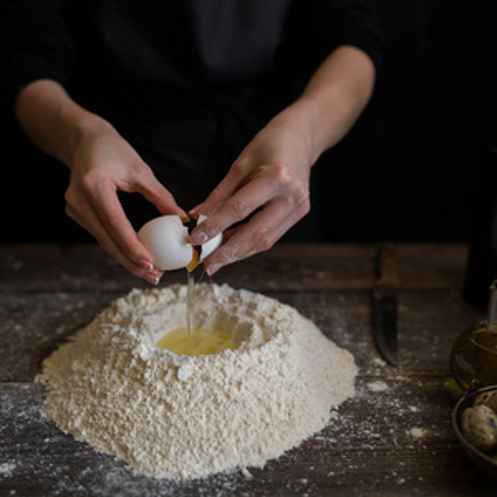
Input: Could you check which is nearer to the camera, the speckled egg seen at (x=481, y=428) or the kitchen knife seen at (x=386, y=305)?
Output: Closer: the speckled egg
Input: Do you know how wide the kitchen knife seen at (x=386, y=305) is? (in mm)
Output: About 24 mm across.
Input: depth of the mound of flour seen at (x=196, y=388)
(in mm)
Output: 689 mm or so.
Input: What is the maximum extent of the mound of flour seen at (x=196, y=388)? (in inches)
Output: Best guess, 9.4 in.
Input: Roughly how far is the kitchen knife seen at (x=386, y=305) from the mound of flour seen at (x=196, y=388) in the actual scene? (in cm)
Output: It's about 26.9 cm.
